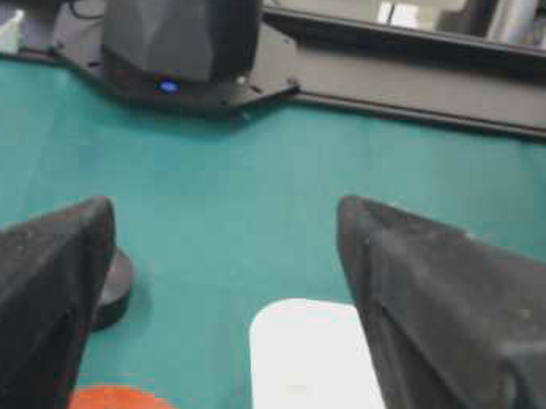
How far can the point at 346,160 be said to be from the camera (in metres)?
0.788

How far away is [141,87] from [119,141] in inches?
2.35

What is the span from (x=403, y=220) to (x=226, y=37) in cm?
67.0

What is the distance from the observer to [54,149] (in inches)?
28.23

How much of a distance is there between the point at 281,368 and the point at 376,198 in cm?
23.5

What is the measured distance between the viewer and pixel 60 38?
0.838m

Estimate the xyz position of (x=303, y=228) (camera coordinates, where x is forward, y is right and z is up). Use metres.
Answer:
(0.695, 0.021, -0.016)

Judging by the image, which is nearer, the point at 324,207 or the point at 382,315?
the point at 382,315

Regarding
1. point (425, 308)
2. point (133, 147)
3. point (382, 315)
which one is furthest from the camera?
point (133, 147)

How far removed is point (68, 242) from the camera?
127 mm

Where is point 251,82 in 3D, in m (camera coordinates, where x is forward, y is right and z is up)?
(0.826, -0.017, 0.098)

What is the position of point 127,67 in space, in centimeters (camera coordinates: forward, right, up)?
(80.5, -11.5, 10.9)

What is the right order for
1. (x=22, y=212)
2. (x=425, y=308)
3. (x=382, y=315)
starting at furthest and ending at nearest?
(x=22, y=212), (x=382, y=315), (x=425, y=308)

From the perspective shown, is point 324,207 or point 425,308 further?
point 324,207

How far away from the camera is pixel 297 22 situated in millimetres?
977

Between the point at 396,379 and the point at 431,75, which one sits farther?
the point at 431,75

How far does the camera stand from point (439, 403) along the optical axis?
0.404 feet

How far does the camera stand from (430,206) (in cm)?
75.4

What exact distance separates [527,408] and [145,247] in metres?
0.568

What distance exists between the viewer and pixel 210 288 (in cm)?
61.8

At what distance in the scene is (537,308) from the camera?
98 millimetres

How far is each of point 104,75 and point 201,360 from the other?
310 millimetres

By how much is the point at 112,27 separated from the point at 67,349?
2.301 ft
